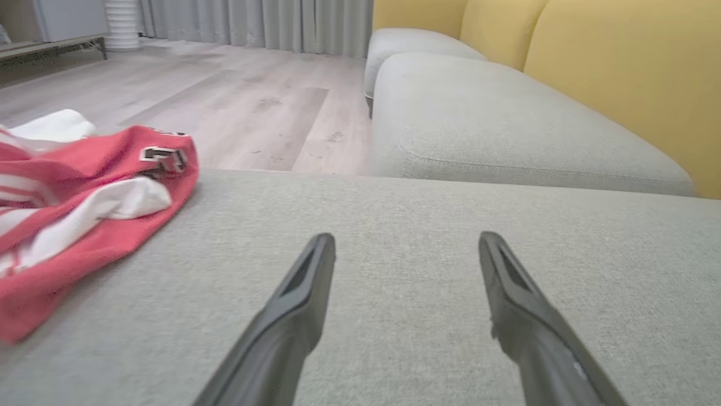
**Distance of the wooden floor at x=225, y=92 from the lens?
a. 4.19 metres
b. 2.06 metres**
b. 2.06 metres

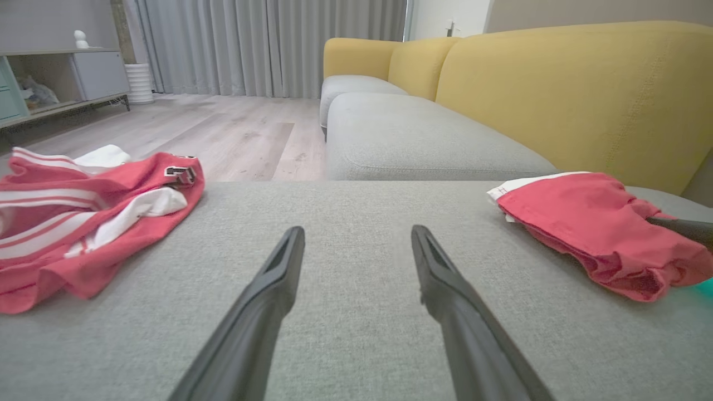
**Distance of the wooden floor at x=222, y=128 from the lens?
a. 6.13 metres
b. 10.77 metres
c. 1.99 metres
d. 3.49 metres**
c. 1.99 metres

